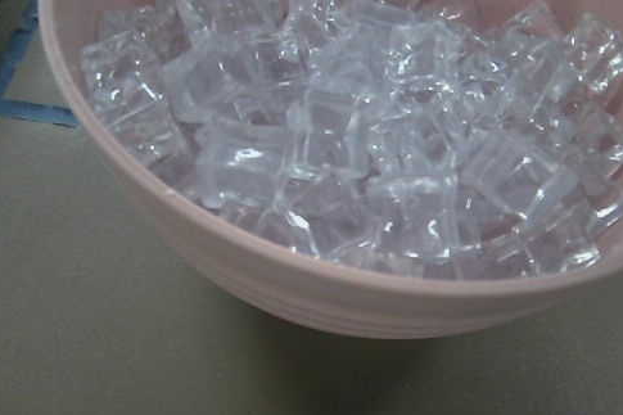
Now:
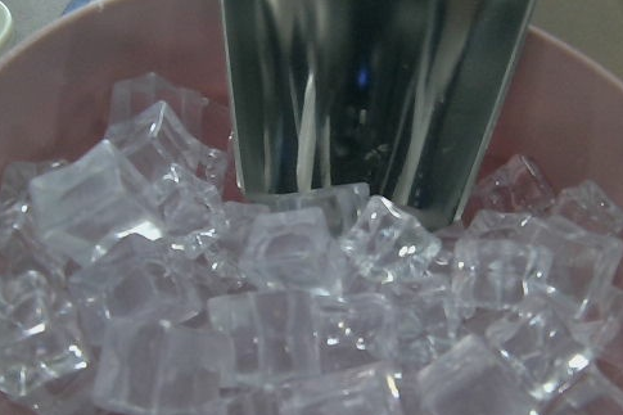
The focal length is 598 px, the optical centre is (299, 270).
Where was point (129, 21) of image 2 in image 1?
out of view
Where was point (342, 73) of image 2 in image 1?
out of view
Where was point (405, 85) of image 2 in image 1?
out of view
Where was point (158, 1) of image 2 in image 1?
out of view
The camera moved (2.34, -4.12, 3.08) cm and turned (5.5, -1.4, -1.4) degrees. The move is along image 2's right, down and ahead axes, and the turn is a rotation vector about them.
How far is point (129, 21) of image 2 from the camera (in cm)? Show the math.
Same point in image 1: out of view, so can't triangulate
Estimated depth ≈ 19.1 cm
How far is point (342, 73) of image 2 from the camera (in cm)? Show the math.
Same point in image 1: out of view, so can't triangulate
Estimated depth ≈ 19.7 cm
